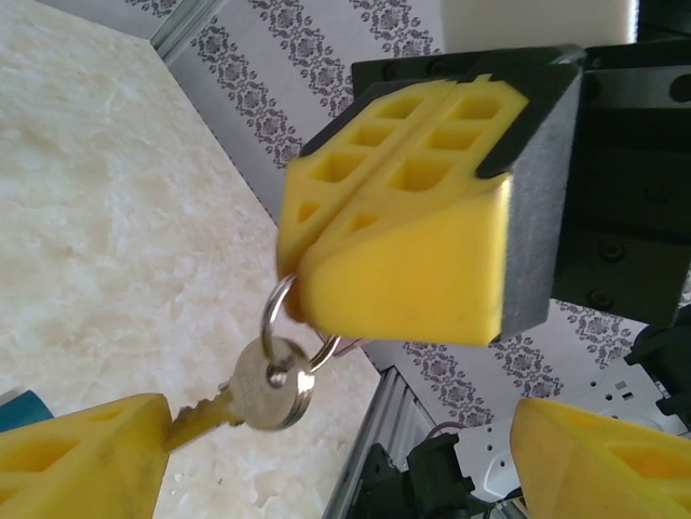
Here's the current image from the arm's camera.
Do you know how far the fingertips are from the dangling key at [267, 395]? 0.9 inches
